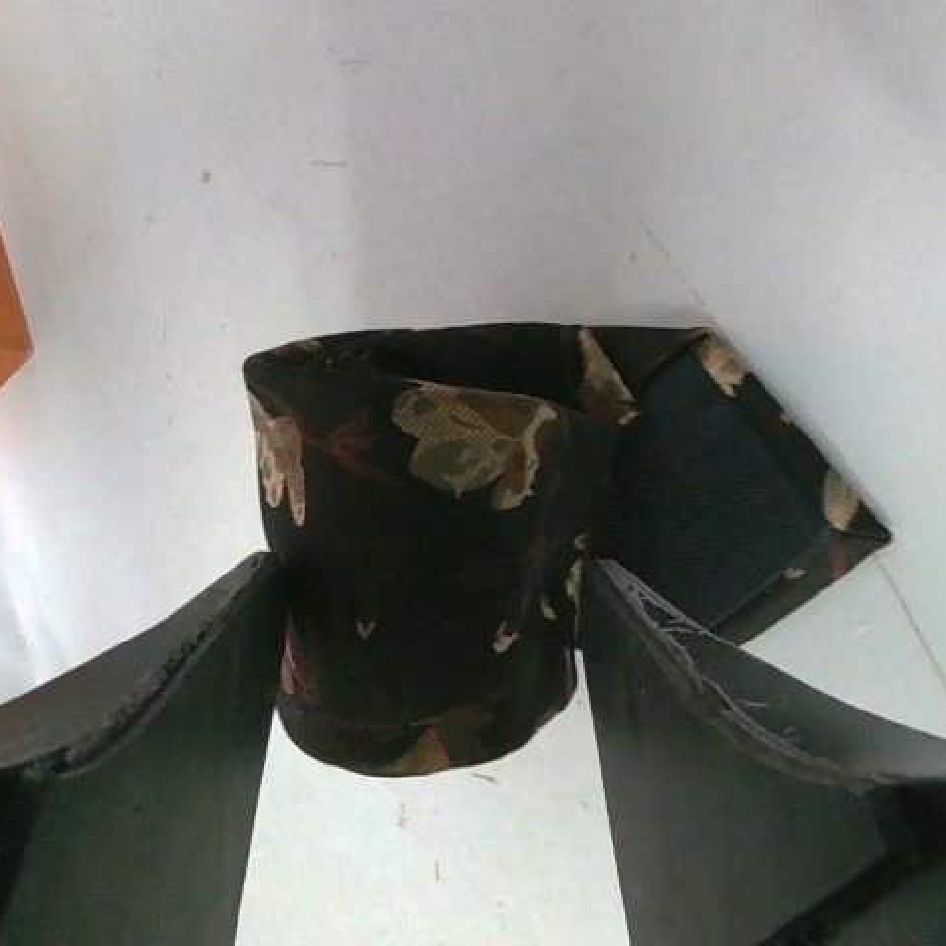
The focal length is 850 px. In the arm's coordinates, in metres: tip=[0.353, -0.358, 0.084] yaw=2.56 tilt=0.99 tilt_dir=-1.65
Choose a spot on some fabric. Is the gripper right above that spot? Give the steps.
Fabric: at (487, 452)
Going straight down, the gripper lands at: (425, 575)
Offset right in the image ≈ 0.014 m
Offset up in the image ≈ 0.022 m
Image right, in the arm's axes = (cos(yaw), sin(yaw)) = (cos(2.56), sin(2.56)) = (-0.836, 0.549)
Image up, in the arm's axes = (-sin(yaw), cos(yaw)) = (-0.549, -0.836)
Move = offset right * image right + offset up * image up = 0.014 * (-0.836, 0.549) + 0.022 * (-0.549, -0.836) = (-0.024, -0.011) m
Target = tip + move = (0.353, -0.358) + (-0.024, -0.011) = (0.329, -0.369) m
Distance to move = sqrt((-0.024)^2 + (-0.011)^2) = 0.026 m
Lined up (within 0.02 m)? 0.026 >= 0.02, so no
